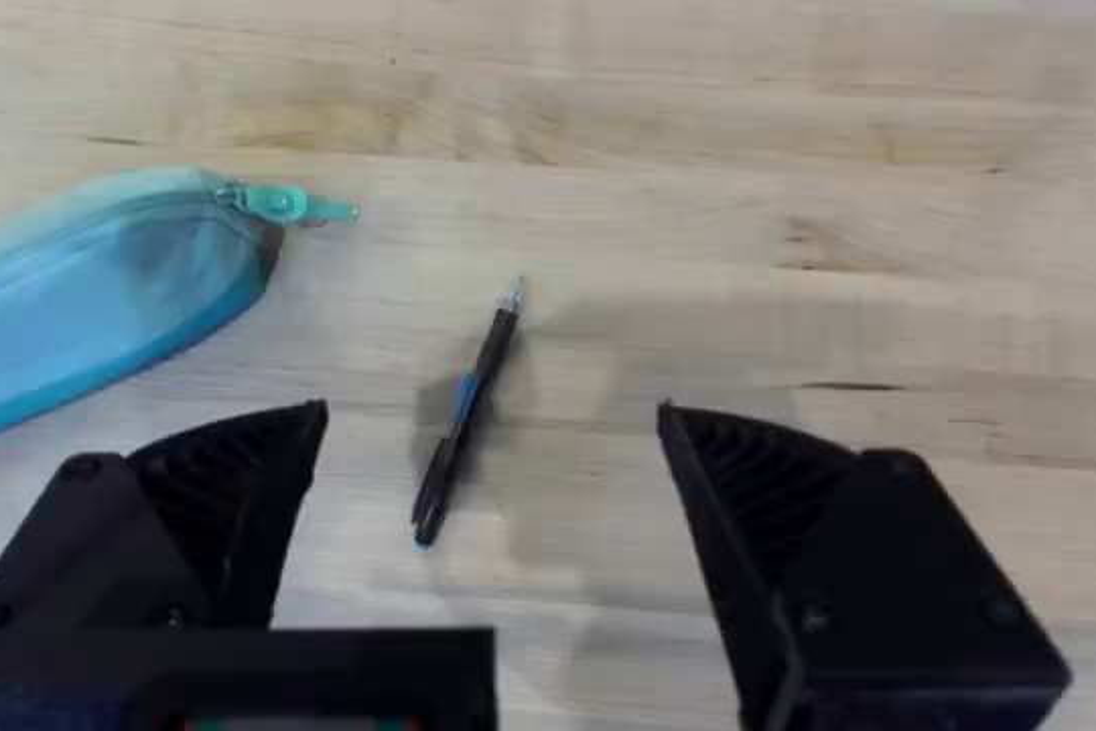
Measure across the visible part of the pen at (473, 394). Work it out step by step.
True size ≈ 14.6 cm
Endpoints: (416, 544), (518, 278)
Size in the image = √((518 - 416)² + (544 - 278)²) = 285 px
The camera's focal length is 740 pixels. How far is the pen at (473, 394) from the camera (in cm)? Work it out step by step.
Depth = focal length × true size / size in the image = 740 × 14.6 / 285 = 37.9 cm
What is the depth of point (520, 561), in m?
0.384
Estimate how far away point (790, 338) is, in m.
0.380
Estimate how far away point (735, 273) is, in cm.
38.2
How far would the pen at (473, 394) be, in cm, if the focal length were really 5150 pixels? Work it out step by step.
Depth = focal length × true size / size in the image = 5150 × 14.6 / 285 = 263.8 cm
